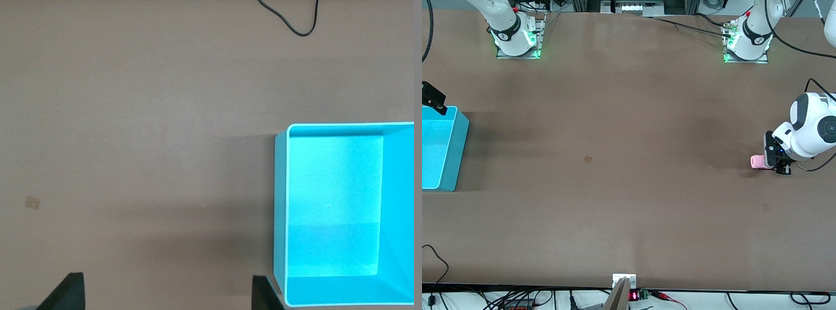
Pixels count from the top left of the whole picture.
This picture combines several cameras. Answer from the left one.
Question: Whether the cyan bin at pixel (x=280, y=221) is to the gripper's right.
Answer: yep

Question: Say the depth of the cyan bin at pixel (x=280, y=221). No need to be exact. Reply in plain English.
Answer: Estimated at 53 cm.

